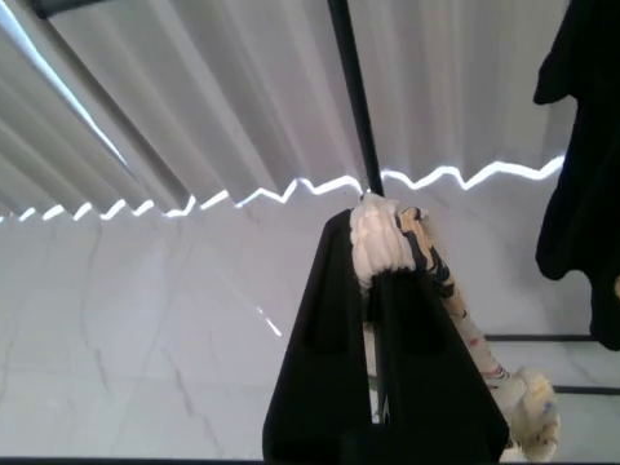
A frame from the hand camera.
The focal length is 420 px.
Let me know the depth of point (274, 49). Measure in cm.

Roughly 114.6 cm

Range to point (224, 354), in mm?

Roughly 1393 mm

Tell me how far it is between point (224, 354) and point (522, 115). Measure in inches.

Roughly 46.1 in

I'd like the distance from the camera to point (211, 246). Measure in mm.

Roughly 1649 mm

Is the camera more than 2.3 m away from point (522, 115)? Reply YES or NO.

NO

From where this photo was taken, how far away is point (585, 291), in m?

Roughly 1.172 m

